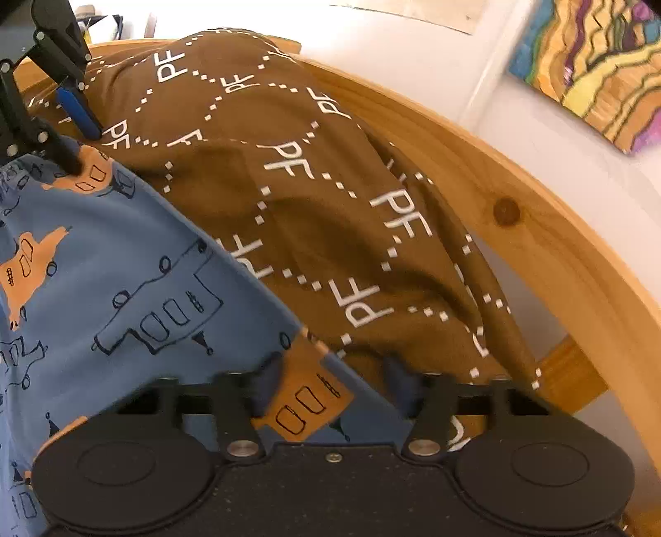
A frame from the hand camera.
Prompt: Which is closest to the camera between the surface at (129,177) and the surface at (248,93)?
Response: The nearer one is the surface at (129,177).

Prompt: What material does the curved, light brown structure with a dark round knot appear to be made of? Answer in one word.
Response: Wood

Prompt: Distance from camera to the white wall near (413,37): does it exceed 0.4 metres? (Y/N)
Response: N

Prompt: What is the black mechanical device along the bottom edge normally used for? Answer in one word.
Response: Gripping

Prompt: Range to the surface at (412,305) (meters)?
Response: It's about 0.172 metres away.

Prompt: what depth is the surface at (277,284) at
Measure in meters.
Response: Its depth is about 0.170 metres.

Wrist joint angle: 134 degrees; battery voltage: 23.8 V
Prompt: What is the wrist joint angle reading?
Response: The wrist joint angle is 134 degrees.

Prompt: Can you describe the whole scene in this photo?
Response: A piece of blue printed fabric and a piece of brown fabric with white letters and dots lie against a curved wooden frame. Black robotic parts show at the bottom and upper left. Behind the frame is a white surface, with a colorful wavy design at the upper right.

